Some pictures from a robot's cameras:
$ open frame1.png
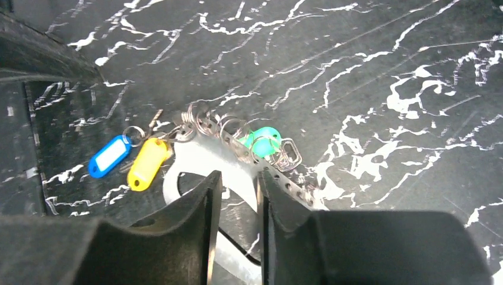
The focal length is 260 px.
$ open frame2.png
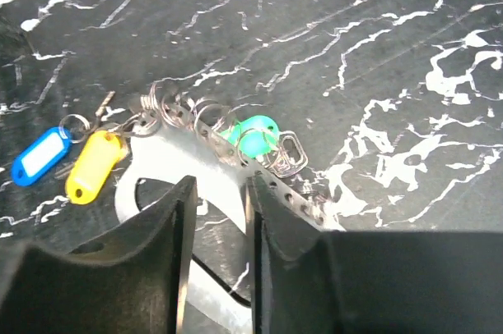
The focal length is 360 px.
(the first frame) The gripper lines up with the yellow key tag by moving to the left.
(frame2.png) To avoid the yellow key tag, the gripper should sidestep right.
